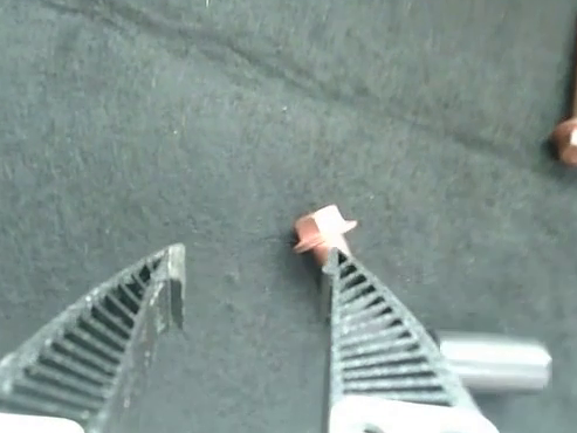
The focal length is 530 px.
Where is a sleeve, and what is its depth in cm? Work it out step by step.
Pixel: (493, 361)
Edges: (492, 392), (495, 334)
Size in pixels = sqrt((495 - 492)^2 + (392 - 334)^2) = 58 px
Real size: about 1.7 cm
Depth = focal length * real size / size in pixels = 530 * 1.7 / 58 = 15.5 cm
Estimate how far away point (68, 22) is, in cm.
18.7
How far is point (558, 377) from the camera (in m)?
0.174
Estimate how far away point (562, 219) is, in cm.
19.2
